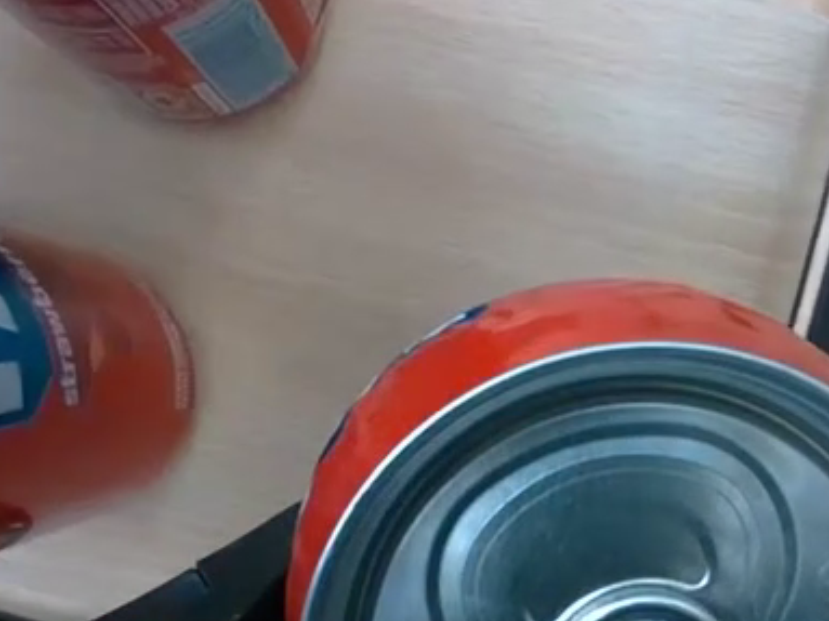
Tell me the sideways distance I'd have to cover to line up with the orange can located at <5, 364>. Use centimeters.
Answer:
8.4 cm left
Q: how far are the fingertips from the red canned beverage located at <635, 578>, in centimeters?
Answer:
about 4.0 cm
